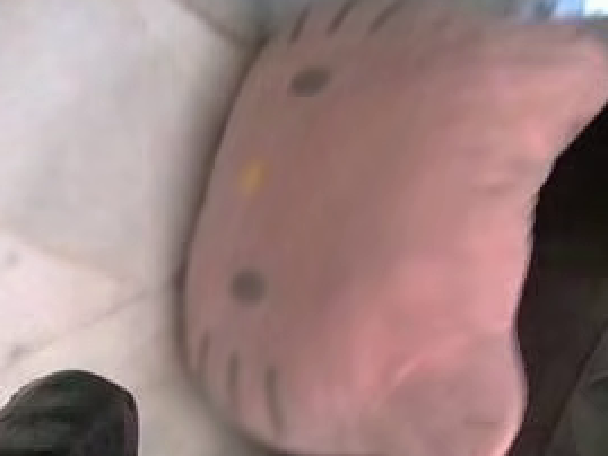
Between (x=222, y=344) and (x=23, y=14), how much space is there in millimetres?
307

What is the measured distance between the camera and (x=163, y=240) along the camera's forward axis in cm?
83.7

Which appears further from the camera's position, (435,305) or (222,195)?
(222,195)

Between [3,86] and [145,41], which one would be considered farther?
[145,41]

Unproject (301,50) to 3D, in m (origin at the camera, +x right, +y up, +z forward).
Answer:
(-0.003, 0.154, 0.832)

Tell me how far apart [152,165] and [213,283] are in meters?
0.12

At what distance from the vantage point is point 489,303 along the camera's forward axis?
2.344 ft

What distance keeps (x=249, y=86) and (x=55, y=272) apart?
24.2cm

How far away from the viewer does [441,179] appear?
72.8 cm

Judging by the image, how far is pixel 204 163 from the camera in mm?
863

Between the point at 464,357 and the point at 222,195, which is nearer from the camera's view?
the point at 464,357

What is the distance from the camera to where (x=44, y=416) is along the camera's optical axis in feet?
0.26

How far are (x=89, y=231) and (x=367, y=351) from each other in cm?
25.8

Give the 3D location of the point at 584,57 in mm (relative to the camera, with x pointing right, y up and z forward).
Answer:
(227, 136, 768)

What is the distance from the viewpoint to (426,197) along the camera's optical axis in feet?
2.38

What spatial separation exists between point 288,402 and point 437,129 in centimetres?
25.1

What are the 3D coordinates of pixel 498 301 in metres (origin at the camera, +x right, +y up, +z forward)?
(0.152, -0.059, 0.719)

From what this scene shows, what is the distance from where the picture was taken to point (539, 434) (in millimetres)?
713

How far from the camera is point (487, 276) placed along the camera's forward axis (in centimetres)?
71.6

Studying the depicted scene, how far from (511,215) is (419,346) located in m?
0.13

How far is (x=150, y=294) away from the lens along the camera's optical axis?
32.68 inches
